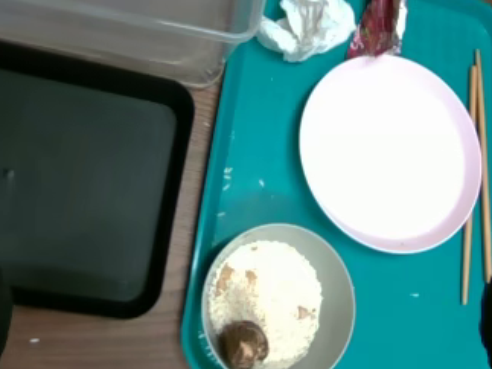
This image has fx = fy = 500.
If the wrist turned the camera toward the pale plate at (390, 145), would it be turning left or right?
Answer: right
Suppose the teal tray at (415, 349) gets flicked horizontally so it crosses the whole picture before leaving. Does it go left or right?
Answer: left
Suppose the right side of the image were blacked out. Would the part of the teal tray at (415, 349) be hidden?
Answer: yes
